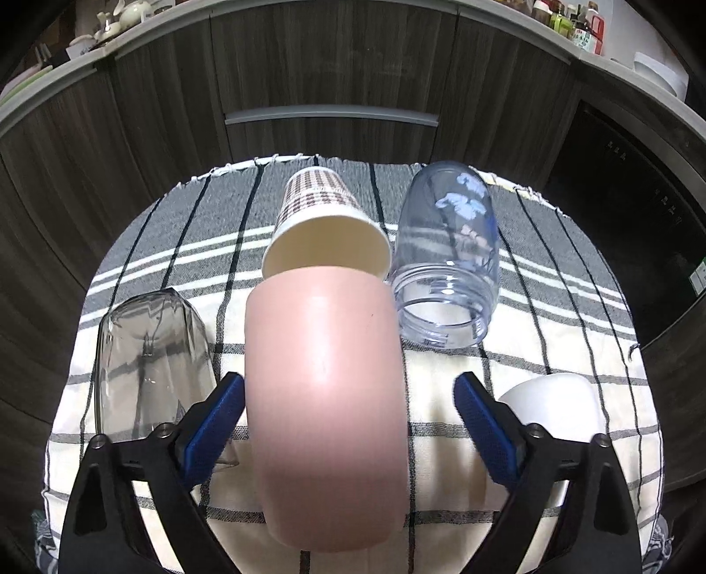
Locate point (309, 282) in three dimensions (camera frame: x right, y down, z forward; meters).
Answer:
(-0.015, -0.007, 0.102)

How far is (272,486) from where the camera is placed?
80 mm

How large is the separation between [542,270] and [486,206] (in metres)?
0.121

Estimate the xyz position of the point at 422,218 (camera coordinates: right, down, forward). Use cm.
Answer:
(3.9, -4.3, 13.5)

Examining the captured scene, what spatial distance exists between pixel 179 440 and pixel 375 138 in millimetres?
775

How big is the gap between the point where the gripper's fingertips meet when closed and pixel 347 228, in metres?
0.071

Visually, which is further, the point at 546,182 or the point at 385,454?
the point at 546,182

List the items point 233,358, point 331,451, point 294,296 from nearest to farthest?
point 331,451 < point 294,296 < point 233,358

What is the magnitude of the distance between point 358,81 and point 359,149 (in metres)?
0.205

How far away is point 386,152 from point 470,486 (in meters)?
0.780

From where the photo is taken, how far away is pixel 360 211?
0.144 meters

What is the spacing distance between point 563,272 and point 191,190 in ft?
1.366

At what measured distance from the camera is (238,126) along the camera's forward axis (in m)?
0.603

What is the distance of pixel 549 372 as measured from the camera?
0.155 m

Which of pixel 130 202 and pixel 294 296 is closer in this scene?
pixel 294 296

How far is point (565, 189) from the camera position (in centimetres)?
56.9

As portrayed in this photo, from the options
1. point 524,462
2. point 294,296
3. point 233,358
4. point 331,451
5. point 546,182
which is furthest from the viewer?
point 546,182

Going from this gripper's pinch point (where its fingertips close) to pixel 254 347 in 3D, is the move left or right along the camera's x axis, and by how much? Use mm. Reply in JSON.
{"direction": "left", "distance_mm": 37}

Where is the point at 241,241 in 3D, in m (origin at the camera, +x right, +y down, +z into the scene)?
(-0.092, -0.050, 0.213)

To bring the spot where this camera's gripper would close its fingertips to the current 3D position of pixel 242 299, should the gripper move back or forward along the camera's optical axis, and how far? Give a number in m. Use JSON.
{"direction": "forward", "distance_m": 0.051}

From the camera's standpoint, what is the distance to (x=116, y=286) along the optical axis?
18.1cm

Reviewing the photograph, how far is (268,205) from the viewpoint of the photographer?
0.240 m

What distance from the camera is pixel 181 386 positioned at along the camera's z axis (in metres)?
0.137

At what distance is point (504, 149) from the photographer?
630 mm

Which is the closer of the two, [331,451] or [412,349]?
[331,451]

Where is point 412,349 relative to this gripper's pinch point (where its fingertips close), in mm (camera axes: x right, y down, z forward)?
(40, -4, 36)

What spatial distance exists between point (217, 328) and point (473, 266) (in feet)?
0.529
